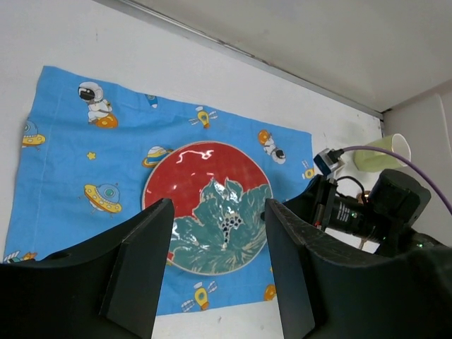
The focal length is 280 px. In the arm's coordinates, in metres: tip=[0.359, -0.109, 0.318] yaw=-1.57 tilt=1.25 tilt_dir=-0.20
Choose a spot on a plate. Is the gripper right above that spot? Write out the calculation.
Plate: at (219, 190)
Spot straight below the gripper: (119, 238)
Error right in the image ~ 0.160 m
Error up in the image ~ 0.089 m
Image right, in the arm's axes = (cos(yaw), sin(yaw)) = (cos(-1.57), sin(-1.57)) = (0.001, -1.000)
Image up, in the arm's axes = (-sin(yaw), cos(yaw)) = (1.000, 0.001)
Move = error right * image right + error up * image up = 0.160 * (0.001, -1.000) + 0.089 * (1.000, 0.001) = (0.089, -0.160) m
Goal = tip + move = (0.359, -0.109) + (0.089, -0.160) = (0.448, -0.269) m
Distance to move = sqrt(0.089**2 + (-0.160)**2) = 0.183 m
Lined up (within 0.02 m)? 0.183 >= 0.02, so no
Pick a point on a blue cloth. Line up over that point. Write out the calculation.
Blue cloth: at (71, 152)
Spot straight below the gripper: (119, 238)
Error right in the image ~ -0.077 m
Error up in the image ~ 0.116 m
Image right, in the arm's axes = (cos(yaw), sin(yaw)) = (cos(-1.57), sin(-1.57)) = (0.001, -1.000)
Image up, in the arm's axes = (-sin(yaw), cos(yaw)) = (1.000, 0.001)
Move = error right * image right + error up * image up = -0.077 * (0.001, -1.000) + 0.116 * (1.000, 0.001) = (0.116, 0.077) m
Goal = tip + move = (0.359, -0.109) + (0.116, 0.077) = (0.475, -0.032) m
Distance to move = sqrt(0.116**2 + 0.077**2) = 0.139 m
Lined up before the move (within 0.02 m)? 0.139 >= 0.02, so no
